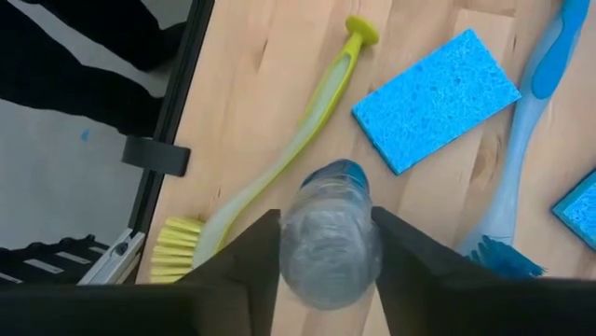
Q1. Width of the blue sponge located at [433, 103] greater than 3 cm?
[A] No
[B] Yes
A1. B

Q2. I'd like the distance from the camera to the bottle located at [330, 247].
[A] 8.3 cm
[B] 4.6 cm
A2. A

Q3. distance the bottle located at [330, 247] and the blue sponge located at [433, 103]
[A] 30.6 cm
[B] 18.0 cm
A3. B

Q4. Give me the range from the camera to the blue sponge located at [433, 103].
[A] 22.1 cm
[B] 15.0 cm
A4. A

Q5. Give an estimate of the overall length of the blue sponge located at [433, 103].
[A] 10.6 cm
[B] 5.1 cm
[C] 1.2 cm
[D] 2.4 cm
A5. A

